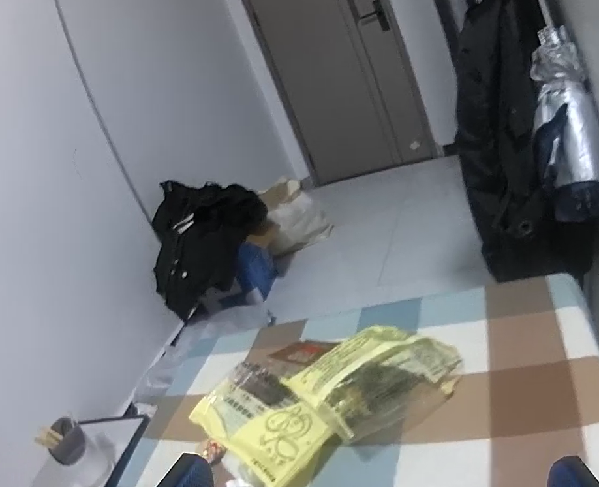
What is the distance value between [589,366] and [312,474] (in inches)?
8.52

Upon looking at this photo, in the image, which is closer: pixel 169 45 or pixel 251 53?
pixel 169 45

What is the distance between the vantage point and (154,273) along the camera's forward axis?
133.8cm

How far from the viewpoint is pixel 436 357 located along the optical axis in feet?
0.899

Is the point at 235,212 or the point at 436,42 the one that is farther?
the point at 436,42

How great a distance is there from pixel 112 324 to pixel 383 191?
4.861 feet

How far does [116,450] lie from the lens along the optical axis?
2.906ft

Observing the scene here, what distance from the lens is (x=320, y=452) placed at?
0.266 metres

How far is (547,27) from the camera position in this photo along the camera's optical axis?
34.8 centimetres

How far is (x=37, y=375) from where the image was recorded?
898mm

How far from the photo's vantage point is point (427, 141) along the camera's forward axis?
236.1 cm

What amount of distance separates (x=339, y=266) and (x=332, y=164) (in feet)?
4.252

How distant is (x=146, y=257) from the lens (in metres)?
1.382

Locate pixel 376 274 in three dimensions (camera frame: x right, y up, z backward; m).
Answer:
(0.258, -0.103, -1.327)

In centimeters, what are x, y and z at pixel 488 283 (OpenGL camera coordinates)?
(52.2, -9.8, -103.0)

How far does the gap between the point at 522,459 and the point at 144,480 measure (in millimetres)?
327

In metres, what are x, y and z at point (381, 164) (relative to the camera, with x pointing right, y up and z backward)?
(0.503, 0.516, -2.531)

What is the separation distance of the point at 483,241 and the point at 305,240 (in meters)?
1.273

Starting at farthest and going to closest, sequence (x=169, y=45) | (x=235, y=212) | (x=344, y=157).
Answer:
(x=344, y=157) → (x=169, y=45) → (x=235, y=212)

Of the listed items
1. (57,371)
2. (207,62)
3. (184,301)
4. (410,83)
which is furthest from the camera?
(410,83)

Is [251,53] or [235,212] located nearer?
[235,212]

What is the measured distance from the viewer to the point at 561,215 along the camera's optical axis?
37.8 centimetres

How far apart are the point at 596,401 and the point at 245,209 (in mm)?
1291
